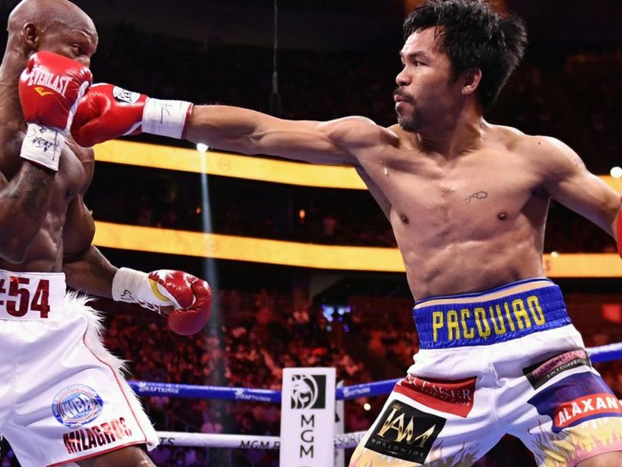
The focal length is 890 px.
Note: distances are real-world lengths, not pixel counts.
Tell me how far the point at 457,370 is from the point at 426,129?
0.61 meters

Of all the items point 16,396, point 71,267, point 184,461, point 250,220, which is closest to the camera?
point 16,396

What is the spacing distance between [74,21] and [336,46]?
11222 millimetres

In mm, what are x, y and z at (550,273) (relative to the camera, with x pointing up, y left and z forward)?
(-545, -3239, 12182)

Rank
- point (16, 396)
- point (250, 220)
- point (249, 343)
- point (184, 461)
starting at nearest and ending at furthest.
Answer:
point (16, 396), point (184, 461), point (249, 343), point (250, 220)

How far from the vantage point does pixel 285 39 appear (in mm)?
13104

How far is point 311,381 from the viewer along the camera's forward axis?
369 cm

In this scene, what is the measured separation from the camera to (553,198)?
2206mm

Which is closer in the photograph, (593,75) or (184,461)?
(184,461)

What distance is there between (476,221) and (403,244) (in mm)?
189

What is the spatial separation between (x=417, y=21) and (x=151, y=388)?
2077mm

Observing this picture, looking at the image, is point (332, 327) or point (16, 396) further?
point (332, 327)

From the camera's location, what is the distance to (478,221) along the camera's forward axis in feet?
6.89

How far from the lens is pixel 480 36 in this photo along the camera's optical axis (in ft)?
7.50

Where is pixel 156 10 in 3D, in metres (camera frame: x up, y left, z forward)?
(3.08, 2.13, 12.29)

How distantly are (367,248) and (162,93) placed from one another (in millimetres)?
3487

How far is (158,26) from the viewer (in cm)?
1238

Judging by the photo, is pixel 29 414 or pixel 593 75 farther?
pixel 593 75

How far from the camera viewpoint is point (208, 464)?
283 inches

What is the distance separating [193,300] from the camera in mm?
2657

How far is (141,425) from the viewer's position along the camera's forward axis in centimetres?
224

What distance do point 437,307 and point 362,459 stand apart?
15.2 inches

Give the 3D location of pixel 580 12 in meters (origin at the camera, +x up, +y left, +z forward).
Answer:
(3.17, -3.88, 12.95)
